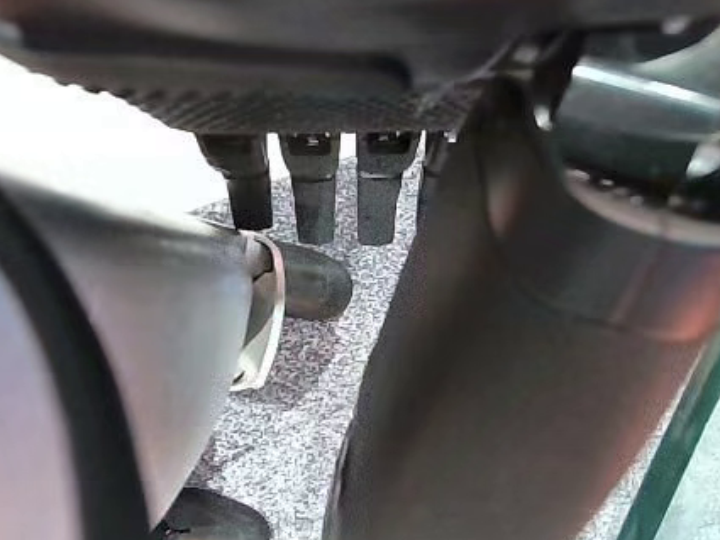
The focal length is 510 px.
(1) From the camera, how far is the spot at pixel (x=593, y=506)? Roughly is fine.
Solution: Approx. 3 inches.
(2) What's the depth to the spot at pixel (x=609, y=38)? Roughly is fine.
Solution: Approx. 2 inches.
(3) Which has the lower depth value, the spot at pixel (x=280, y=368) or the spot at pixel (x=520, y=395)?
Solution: The spot at pixel (x=520, y=395).
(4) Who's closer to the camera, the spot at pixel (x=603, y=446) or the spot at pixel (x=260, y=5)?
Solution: The spot at pixel (x=260, y=5).
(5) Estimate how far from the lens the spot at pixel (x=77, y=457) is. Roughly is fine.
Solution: Approx. 3 inches.
